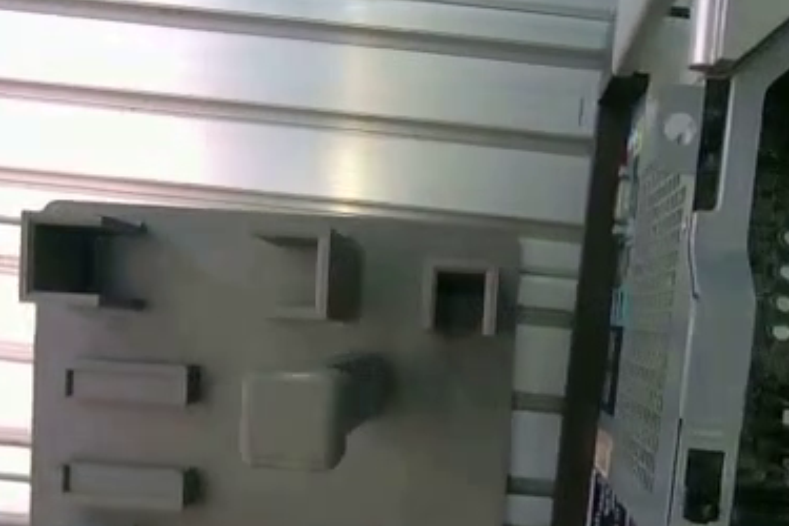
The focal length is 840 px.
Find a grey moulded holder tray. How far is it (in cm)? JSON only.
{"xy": [274, 392], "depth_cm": 24.0}
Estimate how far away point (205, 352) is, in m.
0.376
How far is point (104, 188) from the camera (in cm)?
37.9
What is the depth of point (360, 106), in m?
0.378
